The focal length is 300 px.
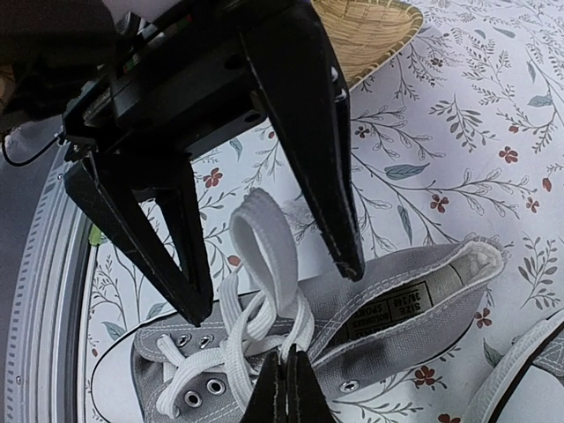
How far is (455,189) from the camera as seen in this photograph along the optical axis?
0.625 feet

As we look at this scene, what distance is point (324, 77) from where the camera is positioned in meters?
0.070

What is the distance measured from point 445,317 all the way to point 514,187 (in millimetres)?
138

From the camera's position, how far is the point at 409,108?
0.235 metres

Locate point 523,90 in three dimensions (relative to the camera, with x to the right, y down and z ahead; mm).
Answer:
(234, -115, 211)

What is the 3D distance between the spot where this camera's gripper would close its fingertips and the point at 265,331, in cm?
2.4

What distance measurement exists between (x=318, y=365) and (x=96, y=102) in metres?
0.135

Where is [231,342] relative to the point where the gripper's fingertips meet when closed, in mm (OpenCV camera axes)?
(-22, 2, 19)

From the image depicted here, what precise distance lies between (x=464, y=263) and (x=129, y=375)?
0.192 metres

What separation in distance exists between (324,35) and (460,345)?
0.174 meters

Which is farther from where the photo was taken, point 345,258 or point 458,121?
point 458,121

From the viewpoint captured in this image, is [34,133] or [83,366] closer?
[83,366]

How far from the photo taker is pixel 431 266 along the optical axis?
0.372 ft

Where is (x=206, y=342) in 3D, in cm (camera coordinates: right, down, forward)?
(-3.8, 6.6, 13.5)

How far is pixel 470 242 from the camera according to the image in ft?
0.336

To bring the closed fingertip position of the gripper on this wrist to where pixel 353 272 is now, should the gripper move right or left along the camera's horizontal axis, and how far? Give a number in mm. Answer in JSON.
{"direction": "right", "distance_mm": 21}

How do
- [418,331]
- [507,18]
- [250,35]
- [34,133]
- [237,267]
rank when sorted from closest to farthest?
1. [250,35]
2. [418,331]
3. [237,267]
4. [507,18]
5. [34,133]

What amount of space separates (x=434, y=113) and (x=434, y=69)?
0.066 meters

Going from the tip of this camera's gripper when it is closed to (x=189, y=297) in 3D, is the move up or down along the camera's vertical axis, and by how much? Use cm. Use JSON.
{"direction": "up", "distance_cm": 1.7}

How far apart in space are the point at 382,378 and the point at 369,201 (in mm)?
122

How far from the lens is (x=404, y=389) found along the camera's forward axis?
0.142m

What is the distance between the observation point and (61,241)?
286mm

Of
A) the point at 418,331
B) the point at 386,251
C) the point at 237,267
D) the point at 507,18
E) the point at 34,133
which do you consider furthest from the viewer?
the point at 34,133

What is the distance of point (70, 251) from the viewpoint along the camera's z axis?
27.2 cm

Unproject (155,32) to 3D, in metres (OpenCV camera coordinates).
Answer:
(-0.040, -0.056, 0.077)

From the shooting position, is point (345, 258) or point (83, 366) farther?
point (83, 366)

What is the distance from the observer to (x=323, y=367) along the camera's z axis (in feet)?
0.367
